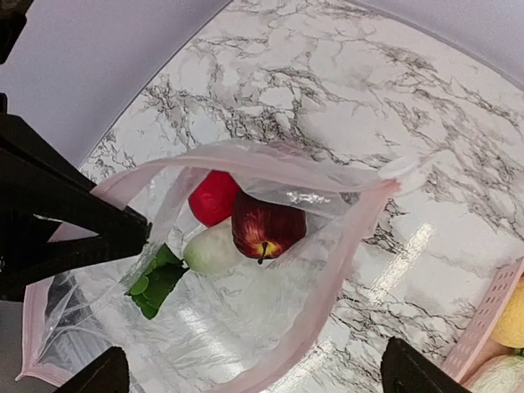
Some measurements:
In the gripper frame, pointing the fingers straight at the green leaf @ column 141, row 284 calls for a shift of 9.8 centimetres left and 8.7 centimetres down.
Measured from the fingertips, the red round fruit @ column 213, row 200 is 26.0 centimetres away.
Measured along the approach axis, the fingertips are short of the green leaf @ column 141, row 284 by 14.4 centimetres.
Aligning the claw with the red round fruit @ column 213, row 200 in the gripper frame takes 4.0 centimetres left and 5.2 centimetres down.
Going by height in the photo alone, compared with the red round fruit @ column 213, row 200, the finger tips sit lower.
